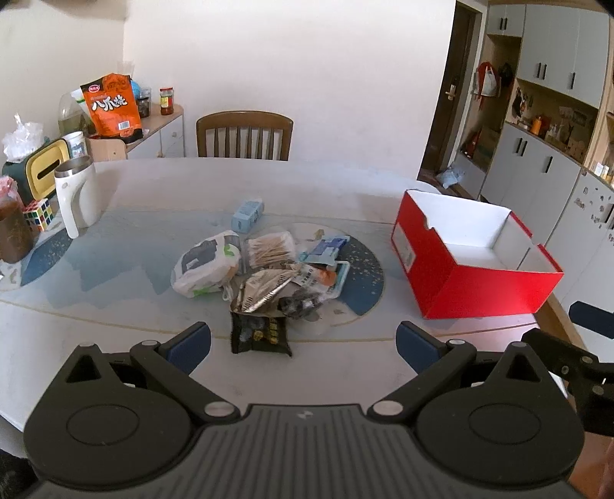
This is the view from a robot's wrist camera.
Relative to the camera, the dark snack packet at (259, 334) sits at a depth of 0.31 m.
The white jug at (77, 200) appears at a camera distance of 0.42 m.
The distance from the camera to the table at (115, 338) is 0.30 m.
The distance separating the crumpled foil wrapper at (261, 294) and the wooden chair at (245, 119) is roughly 1.11 m.
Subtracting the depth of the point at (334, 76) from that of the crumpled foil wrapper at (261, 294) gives -0.82 m.
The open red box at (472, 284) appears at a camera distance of 0.35 m.
